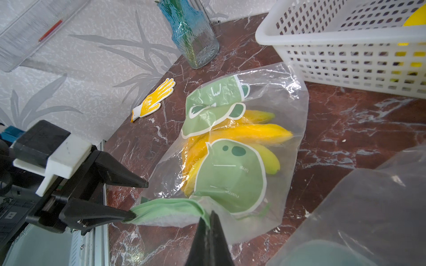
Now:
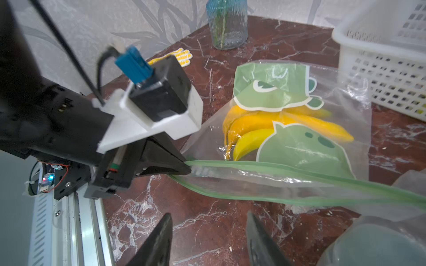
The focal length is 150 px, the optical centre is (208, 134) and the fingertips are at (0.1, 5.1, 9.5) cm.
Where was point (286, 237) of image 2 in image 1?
[235, 260]
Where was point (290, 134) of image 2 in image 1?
[213, 152]
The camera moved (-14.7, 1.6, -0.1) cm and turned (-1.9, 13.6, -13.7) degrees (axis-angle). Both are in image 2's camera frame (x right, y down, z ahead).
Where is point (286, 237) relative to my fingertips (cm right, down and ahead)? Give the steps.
Same point in image 1: (235, 260)
Lens distortion: small
Without the rotation = (235, 260) rotated by (1.9, -13.6, 13.7) degrees = (170, 251)
Shift in x = 170 − 286 = -116 px
Pixels from centre = 170 − 208 = -38 px
Depth = (focal length × move right − pixels from centre × move ahead) / shift = (150 × (-14.7) − (-38) × (-0.1)) / (-116) = (-2205 − 3.8) / (-116) = -2208.8 / (-116) = 19.0 cm
Right of the camera ≈ 10.0 cm
Down from the camera ≈ 12.3 cm
Offset = (right, down, depth) − fingertips = (10.0, 12.3, 19.0) − (0.1, 5.1, 9.5) = (9.9, 7.2, 9.5) cm
Between the fingers? no
